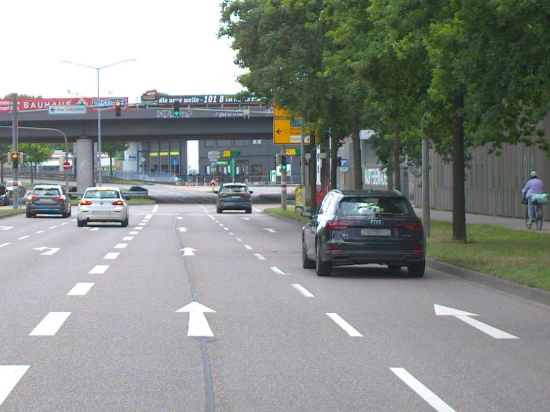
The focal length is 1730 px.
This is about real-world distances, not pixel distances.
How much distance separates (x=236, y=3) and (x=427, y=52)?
80.5ft

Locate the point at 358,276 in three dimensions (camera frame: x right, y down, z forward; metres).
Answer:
(1.31, 1.10, 27.36)

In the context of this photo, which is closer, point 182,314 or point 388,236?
point 182,314

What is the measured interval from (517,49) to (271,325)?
39.2ft

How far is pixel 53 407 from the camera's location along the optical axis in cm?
1165

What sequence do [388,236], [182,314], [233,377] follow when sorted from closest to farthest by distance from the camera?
1. [233,377]
2. [182,314]
3. [388,236]

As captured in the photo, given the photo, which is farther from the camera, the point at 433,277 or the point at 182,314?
the point at 433,277

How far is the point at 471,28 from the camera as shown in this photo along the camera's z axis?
31.6 m

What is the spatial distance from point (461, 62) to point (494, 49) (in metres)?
3.21

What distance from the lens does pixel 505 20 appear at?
29.0 m

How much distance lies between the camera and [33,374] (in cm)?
1352

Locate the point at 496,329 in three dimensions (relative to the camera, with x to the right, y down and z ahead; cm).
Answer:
(234, 129, 1842)

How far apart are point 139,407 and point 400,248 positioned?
52.2 feet

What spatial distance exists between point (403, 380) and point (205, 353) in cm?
244

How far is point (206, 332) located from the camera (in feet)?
57.3

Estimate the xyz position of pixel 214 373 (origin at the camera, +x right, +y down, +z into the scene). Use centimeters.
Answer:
(-48, 133, 1375)

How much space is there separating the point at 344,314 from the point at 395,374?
594cm

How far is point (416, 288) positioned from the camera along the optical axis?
25.3 metres

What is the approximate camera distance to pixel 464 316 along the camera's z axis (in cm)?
2015

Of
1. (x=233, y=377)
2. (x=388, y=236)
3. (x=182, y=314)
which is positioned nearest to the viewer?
(x=233, y=377)

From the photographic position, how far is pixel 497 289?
25422 millimetres

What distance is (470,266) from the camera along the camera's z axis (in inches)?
1173
